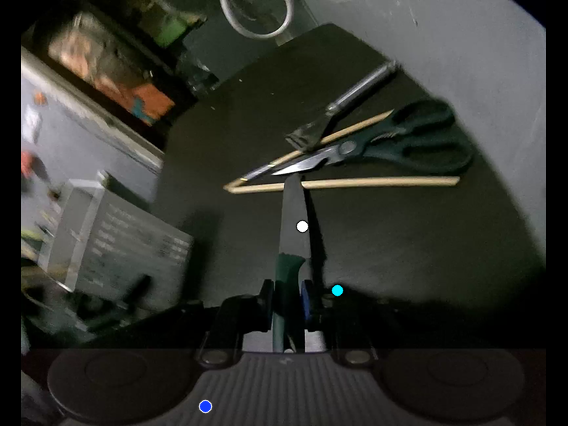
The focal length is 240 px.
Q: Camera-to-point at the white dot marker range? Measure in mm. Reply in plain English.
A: Roughly 201 millimetres.
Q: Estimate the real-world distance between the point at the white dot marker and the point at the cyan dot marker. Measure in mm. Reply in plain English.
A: approx 61 millimetres
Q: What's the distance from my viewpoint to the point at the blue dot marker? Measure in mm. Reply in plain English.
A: 36 millimetres, roughly.
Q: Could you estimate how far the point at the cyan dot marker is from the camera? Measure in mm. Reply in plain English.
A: That's 191 millimetres.
